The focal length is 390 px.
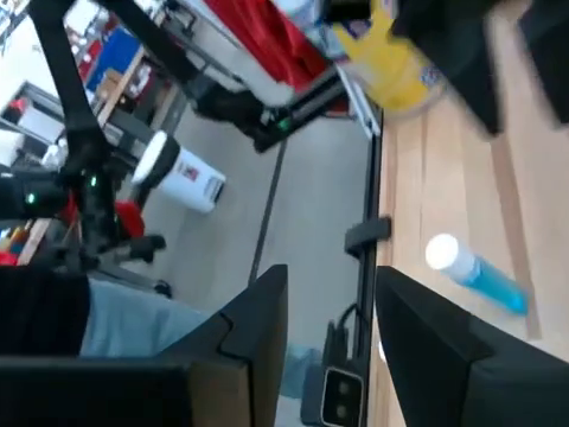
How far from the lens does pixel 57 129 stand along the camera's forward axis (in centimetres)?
268.9

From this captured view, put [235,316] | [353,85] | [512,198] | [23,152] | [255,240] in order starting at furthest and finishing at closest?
[23,152]
[255,240]
[353,85]
[512,198]
[235,316]

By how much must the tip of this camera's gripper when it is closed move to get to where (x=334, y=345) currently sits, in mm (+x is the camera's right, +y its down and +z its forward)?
(36, 110, 265)

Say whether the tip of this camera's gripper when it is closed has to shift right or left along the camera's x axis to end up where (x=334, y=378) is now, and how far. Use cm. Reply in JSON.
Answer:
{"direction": "right", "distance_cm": 2.8}

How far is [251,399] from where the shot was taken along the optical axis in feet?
0.20

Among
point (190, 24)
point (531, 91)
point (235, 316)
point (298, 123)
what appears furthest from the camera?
point (190, 24)

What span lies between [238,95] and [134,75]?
281.2cm

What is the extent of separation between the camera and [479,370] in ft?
0.18

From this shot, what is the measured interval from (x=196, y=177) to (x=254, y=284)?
275.8cm

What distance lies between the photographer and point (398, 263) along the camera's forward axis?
36.4 centimetres

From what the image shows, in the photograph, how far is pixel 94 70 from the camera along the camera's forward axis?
303.5 centimetres

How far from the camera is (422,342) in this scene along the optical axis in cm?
7.2

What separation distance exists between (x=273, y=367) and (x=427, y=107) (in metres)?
0.42

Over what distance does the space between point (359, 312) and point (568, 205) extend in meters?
0.20

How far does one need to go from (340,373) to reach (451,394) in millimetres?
279

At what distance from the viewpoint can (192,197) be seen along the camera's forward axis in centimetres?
275.8

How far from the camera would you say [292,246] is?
6.403ft

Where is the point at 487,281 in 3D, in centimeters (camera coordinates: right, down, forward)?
(13.0, 4.4, 24.1)

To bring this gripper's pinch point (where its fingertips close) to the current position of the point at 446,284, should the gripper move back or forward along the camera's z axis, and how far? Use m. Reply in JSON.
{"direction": "forward", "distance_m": 0.209}

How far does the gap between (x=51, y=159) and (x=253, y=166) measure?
137.6 cm

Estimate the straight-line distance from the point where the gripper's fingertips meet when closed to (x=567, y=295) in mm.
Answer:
223

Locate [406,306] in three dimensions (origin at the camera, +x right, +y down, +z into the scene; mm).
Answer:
(25, 19, 79)

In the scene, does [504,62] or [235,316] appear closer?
[235,316]

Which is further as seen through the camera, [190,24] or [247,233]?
[190,24]

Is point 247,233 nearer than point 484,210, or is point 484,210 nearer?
point 484,210

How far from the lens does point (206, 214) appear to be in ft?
9.66

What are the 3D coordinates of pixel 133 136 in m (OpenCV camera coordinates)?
(-1.209, -0.612, 3.111)
